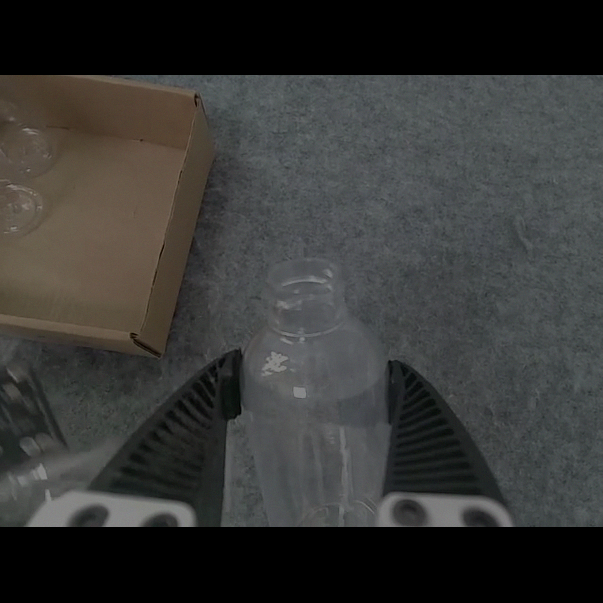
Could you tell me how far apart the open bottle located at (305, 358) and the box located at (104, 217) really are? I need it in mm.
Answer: 224 mm
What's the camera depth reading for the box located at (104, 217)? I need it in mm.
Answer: 290 mm
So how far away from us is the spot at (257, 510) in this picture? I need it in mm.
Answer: 239 mm
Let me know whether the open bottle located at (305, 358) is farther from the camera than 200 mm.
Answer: no
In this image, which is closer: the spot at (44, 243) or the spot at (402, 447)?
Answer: the spot at (402, 447)
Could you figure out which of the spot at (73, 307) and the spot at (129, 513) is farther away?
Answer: the spot at (73, 307)
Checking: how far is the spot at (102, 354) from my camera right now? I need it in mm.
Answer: 263 mm
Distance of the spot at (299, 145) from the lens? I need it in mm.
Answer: 321 mm
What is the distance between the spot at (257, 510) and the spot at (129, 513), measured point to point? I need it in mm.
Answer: 185 mm
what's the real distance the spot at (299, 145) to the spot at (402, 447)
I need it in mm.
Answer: 272 mm
